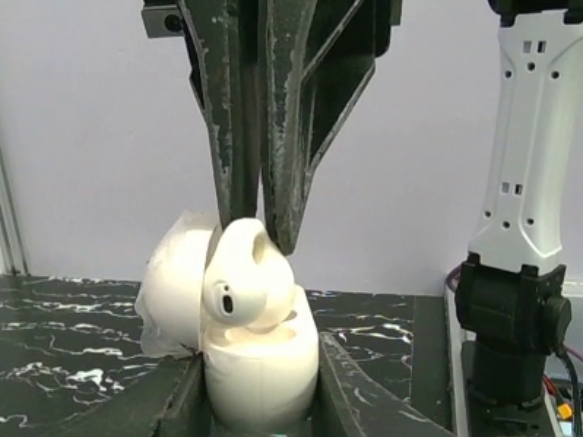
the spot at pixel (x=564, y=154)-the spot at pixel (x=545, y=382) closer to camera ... The spot at pixel (x=564, y=154)
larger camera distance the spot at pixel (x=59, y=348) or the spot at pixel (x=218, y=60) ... The spot at pixel (x=59, y=348)
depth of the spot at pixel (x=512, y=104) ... 45.0 cm
